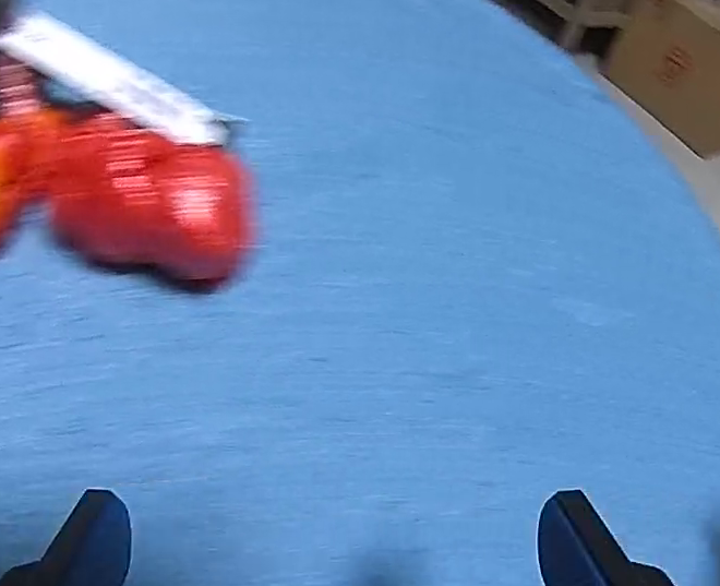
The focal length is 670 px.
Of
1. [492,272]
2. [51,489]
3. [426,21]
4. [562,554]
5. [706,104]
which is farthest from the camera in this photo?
[706,104]

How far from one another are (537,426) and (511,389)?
0.055 ft

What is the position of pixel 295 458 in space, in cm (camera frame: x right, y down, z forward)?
(-1.9, 4.9, 19.5)

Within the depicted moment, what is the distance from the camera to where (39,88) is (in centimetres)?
22.2

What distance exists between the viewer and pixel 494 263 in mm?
274

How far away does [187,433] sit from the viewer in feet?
0.629

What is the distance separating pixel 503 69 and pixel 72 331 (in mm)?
315

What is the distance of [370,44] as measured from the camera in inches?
15.17

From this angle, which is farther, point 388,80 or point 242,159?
point 388,80

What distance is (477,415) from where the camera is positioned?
22.1 cm

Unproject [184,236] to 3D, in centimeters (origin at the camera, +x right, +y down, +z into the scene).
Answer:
(-5.5, -1.8, 20.4)

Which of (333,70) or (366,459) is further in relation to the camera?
(333,70)

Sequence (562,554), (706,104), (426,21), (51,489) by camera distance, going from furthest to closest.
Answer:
(706,104), (426,21), (51,489), (562,554)

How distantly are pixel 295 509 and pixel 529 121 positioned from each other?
268mm

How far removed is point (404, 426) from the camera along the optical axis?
8.35 inches

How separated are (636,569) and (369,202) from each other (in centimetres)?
21.5

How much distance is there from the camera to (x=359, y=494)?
192 millimetres

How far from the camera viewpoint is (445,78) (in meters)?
0.377

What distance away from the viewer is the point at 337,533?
0.597 ft

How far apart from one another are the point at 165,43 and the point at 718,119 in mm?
1818

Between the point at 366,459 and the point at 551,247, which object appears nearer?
the point at 366,459

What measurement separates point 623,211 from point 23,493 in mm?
301

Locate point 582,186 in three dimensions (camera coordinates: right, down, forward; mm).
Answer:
(116, -56, 334)
